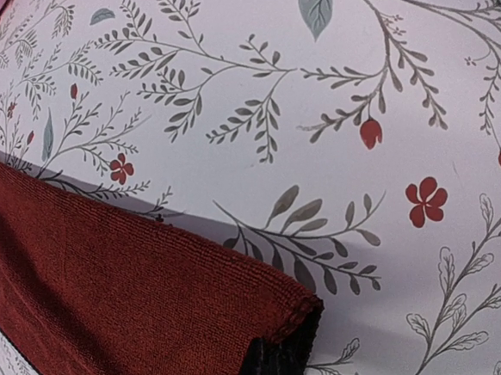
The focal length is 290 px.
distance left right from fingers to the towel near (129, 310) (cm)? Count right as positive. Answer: -6.2
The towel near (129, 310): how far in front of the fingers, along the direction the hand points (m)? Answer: 0.020
